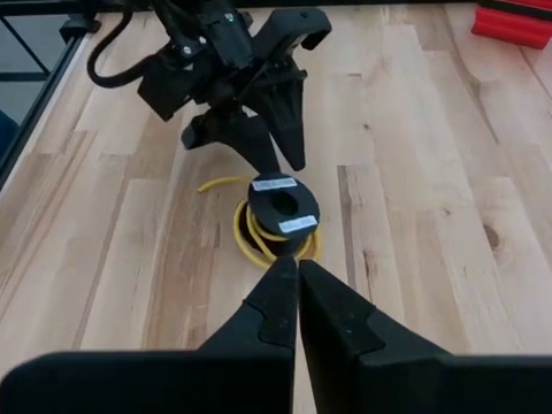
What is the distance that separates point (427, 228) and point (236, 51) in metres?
0.233

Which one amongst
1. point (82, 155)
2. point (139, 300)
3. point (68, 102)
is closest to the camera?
point (139, 300)

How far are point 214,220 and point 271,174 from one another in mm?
76

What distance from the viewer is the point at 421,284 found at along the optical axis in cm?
32.4

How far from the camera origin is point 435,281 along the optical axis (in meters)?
0.326

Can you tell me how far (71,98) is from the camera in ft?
1.561

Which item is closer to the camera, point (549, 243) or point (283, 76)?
point (283, 76)

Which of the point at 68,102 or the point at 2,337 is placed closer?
the point at 2,337

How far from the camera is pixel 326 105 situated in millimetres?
455

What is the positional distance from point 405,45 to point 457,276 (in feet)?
1.127

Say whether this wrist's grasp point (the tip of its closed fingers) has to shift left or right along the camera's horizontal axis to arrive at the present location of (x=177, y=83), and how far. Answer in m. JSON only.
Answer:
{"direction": "left", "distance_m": 0.081}

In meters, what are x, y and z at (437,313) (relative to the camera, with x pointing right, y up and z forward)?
(0.133, -0.088, 0.310)

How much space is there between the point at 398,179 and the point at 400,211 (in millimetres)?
39

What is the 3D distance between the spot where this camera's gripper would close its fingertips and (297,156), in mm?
214

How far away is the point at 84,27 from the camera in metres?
0.559

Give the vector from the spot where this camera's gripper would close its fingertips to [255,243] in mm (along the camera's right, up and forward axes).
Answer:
(-25, -13, 219)

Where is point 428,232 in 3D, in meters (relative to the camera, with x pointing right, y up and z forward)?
(0.142, -0.024, 0.353)

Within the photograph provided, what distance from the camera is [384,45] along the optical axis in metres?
0.522

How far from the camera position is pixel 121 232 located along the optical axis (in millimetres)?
359

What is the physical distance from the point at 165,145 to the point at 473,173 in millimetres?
335

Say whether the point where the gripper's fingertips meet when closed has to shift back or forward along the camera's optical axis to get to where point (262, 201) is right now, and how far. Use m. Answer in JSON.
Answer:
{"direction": "forward", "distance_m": 0.207}

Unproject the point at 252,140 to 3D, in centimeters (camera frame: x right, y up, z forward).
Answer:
(-2.2, 6.1, 34.2)

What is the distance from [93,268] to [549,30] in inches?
23.81

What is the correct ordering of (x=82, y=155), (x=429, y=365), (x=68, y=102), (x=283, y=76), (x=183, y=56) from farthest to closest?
(x=68, y=102), (x=82, y=155), (x=283, y=76), (x=183, y=56), (x=429, y=365)

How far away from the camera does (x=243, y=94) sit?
0.972 ft

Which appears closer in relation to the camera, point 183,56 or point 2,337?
point 183,56

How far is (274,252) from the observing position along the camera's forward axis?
326 mm
